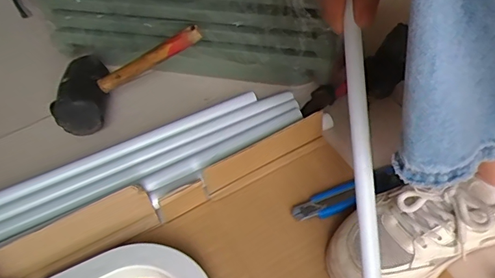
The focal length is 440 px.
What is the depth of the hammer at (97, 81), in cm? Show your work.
Edges: (71, 134), (193, 25)
True size across the line of sight: about 23.0 cm
Size in the image = sqrt((193 - 71)^2 + (134 - 25)^2) = 164 px
Distance = focal length * true size / size in the image = 440 * 23.0 / 164 = 61.7 cm
